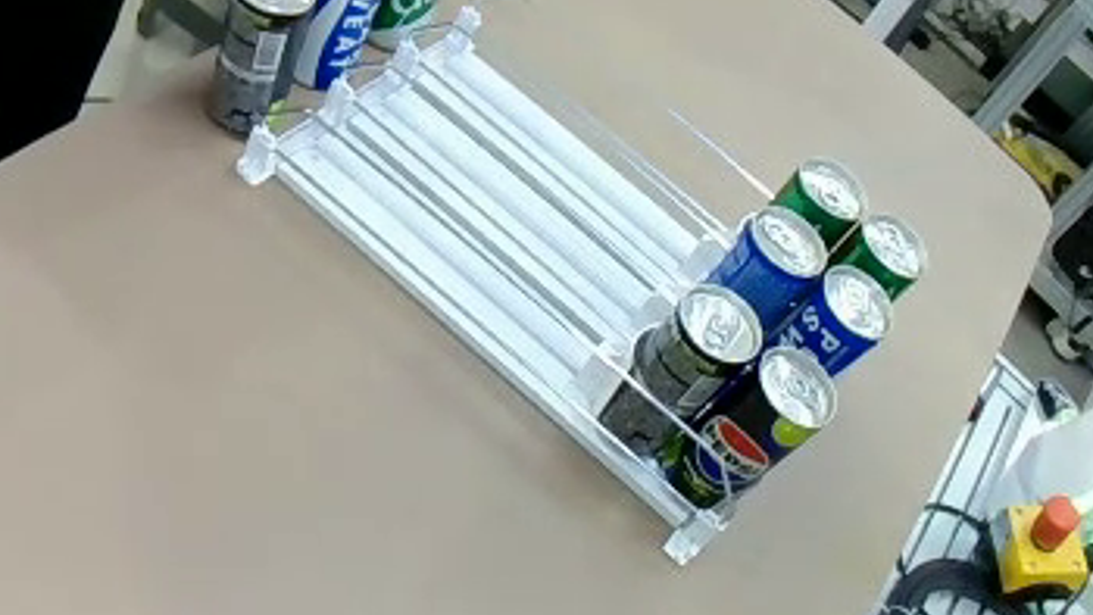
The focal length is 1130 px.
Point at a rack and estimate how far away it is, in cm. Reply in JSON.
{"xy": [507, 207], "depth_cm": 77.0}
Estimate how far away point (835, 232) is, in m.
0.691
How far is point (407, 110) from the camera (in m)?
0.785
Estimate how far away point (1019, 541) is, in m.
0.920
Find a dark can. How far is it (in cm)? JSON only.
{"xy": [701, 348], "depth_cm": 60.1}
